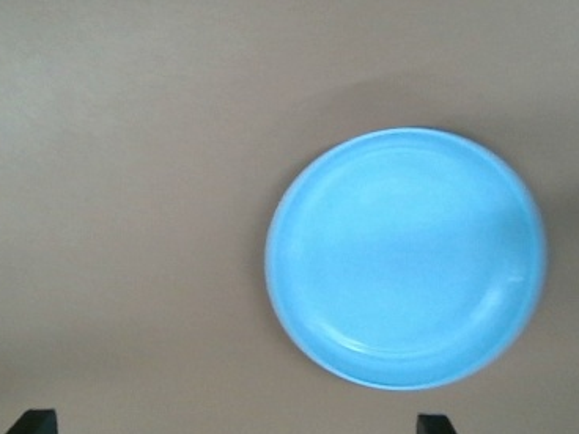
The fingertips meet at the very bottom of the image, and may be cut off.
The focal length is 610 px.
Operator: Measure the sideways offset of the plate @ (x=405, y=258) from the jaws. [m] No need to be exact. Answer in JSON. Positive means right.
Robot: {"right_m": 0.11}
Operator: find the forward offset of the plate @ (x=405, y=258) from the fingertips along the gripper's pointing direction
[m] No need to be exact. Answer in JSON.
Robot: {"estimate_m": 0.30}
